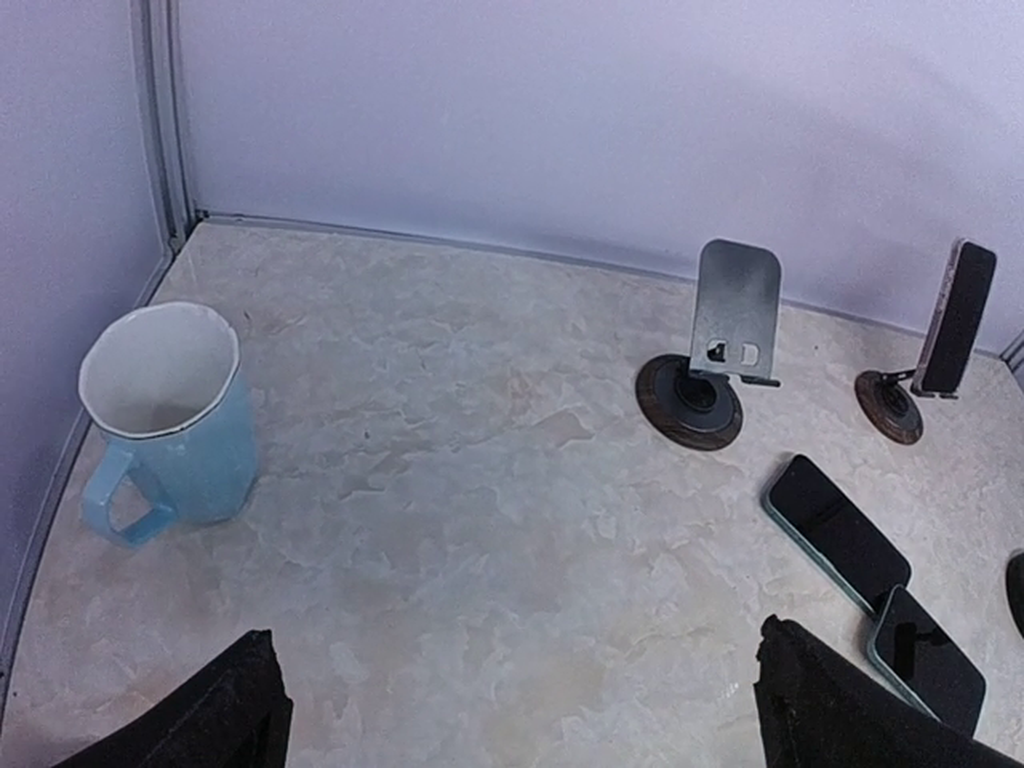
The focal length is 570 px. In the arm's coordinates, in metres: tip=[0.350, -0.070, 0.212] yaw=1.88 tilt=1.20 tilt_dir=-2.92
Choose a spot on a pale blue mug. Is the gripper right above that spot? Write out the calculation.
Pale blue mug: at (162, 384)
Going straight down, the gripper lands at: (430, 753)
Gap right in the image ≈ -0.167 m
Gap up in the image ≈ 0.158 m
Image right, in the arm's axes = (cos(yaw), sin(yaw)) = (cos(1.88), sin(1.88)) = (-0.304, 0.953)
Image up, in the arm's axes = (-sin(yaw), cos(yaw)) = (-0.953, -0.304)
Move = gap right × image right + gap up × image up = -0.167 × (-0.304, 0.953) + 0.158 × (-0.953, -0.304) = (-0.100, -0.207) m
Target = tip + move = (0.350, -0.070) + (-0.100, -0.207) = (0.250, -0.277) m
Distance to move = √((-0.100)² + (-0.207)²) = 0.230 m
Lined up (within 0.02 m)? 0.230 ≥ 0.02, so no
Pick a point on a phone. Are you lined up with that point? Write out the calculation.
Phone: at (805, 503)
Going straight down, the gripper lands at: (430, 753)
Gap right in the image ≈ 0.268 m
Gap up in the image ≈ 0.163 m
Image right, in the arm's axes = (cos(yaw), sin(yaw)) = (cos(1.88), sin(1.88)) = (-0.304, 0.953)
Image up, in the arm's axes = (-sin(yaw), cos(yaw)) = (-0.953, -0.304)
Move = gap right × image right + gap up × image up = 0.268 × (-0.304, 0.953) + 0.163 × (-0.953, -0.304) = (-0.237, 0.206) m
Target = tip + move = (0.350, -0.070) + (-0.237, 0.206) = (0.113, 0.136) m
Distance to move = √((-0.237)² + 0.206²) = 0.314 m
Lined up (within 0.02 m)? 0.314 ≥ 0.02, so no
